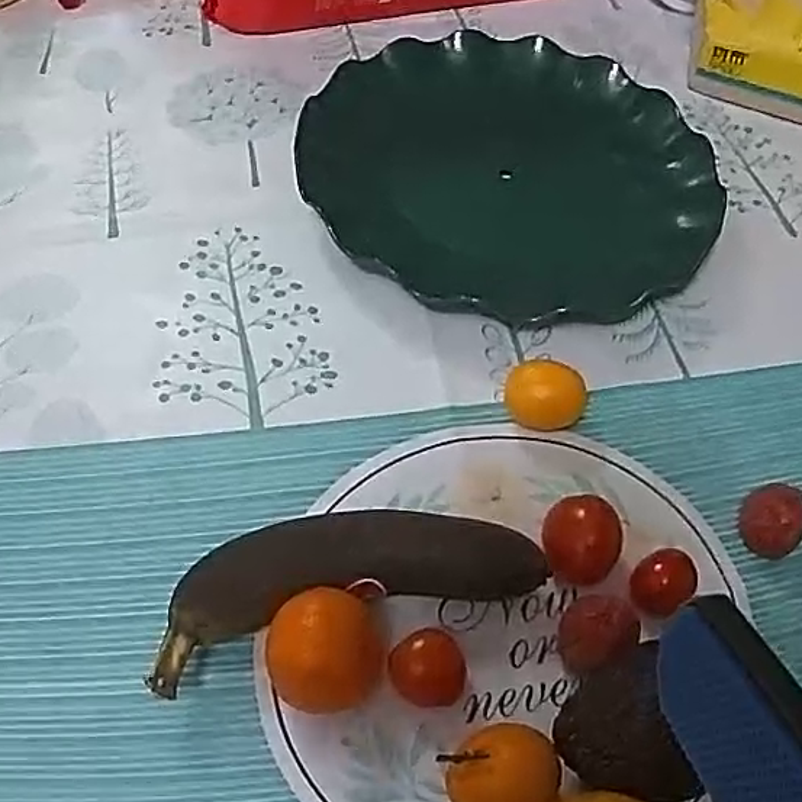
Query: Planning a pinch grasp on the orange at (x=327, y=653): how wide is it, in centimetres?
Result: 4.1
Query: Compute the norm of the vector from the banana at (x=431, y=556) to the white floral plate at (x=358, y=772). Answer in centimetres.
Result: 8.5
